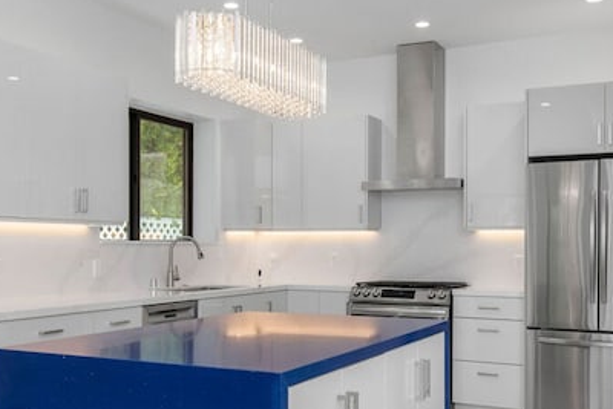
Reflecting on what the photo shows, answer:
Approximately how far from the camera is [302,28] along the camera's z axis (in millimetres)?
5776

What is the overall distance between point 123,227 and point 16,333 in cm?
188

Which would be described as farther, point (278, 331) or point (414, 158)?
point (414, 158)

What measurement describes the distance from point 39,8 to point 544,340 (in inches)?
151

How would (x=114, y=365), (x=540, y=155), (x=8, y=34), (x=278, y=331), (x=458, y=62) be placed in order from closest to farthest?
(x=114, y=365)
(x=278, y=331)
(x=8, y=34)
(x=540, y=155)
(x=458, y=62)

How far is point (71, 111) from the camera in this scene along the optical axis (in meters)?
4.52

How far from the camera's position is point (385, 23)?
5.69 meters

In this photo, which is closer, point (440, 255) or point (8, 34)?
point (8, 34)

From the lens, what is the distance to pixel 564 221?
5.20 metres

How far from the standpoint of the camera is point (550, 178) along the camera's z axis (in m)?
5.27

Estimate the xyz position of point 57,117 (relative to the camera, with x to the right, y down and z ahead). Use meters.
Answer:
(-1.41, -0.50, 4.42)

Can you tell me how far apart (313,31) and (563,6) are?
5.61 ft

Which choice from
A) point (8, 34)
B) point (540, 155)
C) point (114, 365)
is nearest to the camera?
point (114, 365)

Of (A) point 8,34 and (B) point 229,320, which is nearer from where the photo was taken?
(B) point 229,320

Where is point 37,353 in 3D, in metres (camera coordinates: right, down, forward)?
(-0.81, 0.45, 2.30)

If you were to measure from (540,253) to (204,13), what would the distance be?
3.29m

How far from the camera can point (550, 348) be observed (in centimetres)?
524

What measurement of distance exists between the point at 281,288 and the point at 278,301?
0.10 meters

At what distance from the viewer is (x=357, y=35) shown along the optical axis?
19.7 ft

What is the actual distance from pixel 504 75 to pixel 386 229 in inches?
59.3

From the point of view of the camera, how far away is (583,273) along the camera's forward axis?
5128 mm

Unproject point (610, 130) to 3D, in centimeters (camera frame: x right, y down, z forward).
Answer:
(195, -47, 521)

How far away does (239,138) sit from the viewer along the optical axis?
649 centimetres
